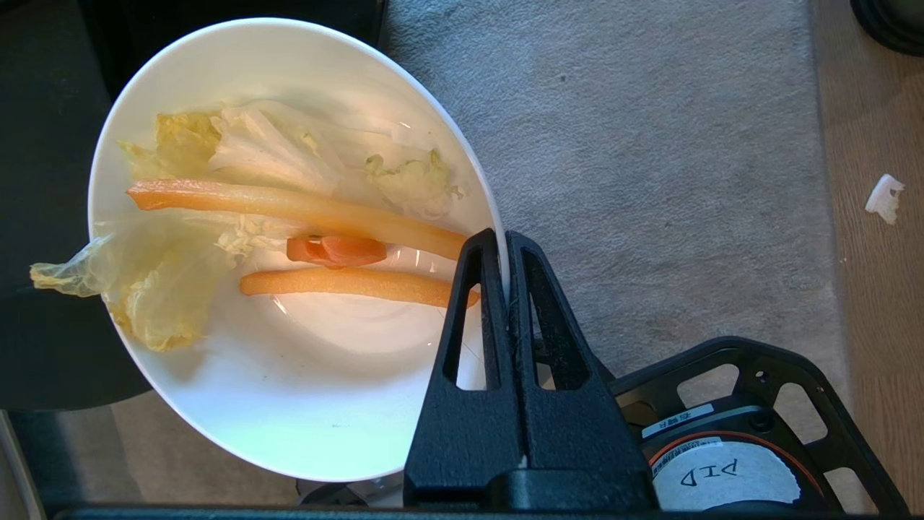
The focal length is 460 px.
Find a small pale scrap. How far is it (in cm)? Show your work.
Location: (883, 197)
Edges: (879, 215), (898, 181)
Apparent size = √((898 − 879)² + (215 − 181)²) = 39 px
Actual size ≈ 5.0 cm
Distance from the camera = focal length × actual size ÷ apparent size = 460 × 5.0 ÷ 39 = 59.0 cm
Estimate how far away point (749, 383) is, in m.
0.235
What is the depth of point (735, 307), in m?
0.718
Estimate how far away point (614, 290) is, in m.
0.757
